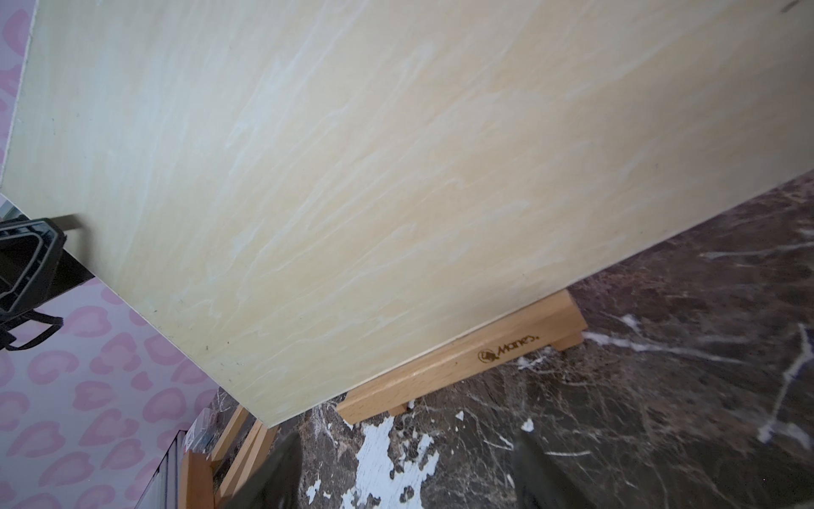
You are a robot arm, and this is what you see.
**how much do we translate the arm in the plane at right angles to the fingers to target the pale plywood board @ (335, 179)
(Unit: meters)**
left 0.039 and up 0.053

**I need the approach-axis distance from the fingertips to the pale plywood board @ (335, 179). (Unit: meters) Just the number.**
0.092

